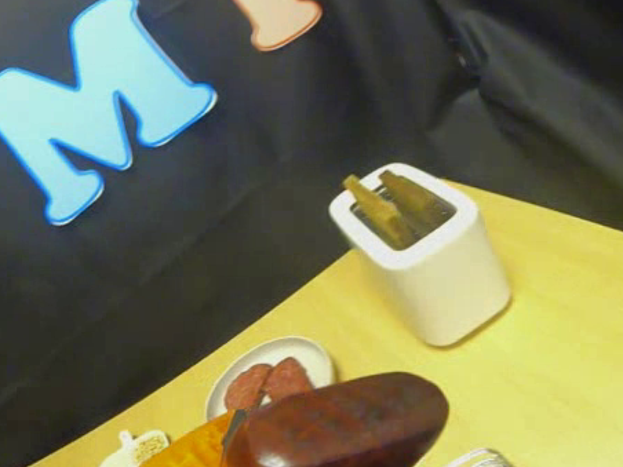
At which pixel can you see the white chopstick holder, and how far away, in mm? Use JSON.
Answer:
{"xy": [430, 258], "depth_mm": 421}

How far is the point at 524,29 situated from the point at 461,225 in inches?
24.79

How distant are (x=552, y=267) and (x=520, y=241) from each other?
8.0cm

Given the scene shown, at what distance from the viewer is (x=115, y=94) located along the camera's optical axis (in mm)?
655

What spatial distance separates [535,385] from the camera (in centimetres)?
38.9

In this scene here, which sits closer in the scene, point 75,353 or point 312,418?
point 312,418

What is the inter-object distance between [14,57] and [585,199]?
1171 millimetres

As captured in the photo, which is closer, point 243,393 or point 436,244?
point 436,244

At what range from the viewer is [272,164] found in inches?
31.23

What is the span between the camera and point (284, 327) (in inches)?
27.50

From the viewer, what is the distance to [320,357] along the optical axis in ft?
1.91

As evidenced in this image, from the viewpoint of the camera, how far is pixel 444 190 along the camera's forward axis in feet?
1.59

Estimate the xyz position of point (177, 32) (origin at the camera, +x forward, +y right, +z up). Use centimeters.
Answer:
(68.2, -23.1, 40.6)

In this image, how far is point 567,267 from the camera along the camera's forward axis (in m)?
0.48

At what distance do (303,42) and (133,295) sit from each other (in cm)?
62.7

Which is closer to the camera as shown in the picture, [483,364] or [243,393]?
[483,364]

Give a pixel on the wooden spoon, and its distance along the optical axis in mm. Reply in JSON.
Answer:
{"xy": [324, 462], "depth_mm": 58}

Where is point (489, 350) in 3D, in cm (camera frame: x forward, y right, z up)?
(46.1, 20.6, -15.1)

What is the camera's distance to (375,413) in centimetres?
6.5
